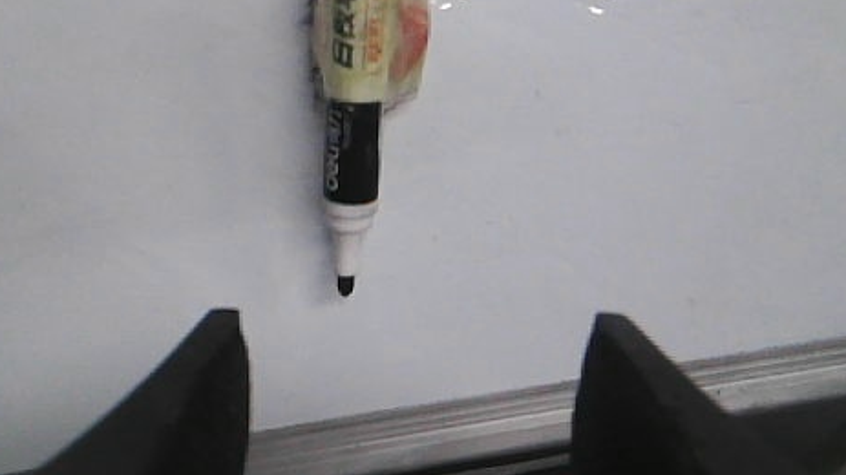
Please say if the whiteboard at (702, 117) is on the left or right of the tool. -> Right for the whiteboard at (702, 117).
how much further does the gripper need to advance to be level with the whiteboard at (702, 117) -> The whiteboard at (702, 117): 13.9 cm.
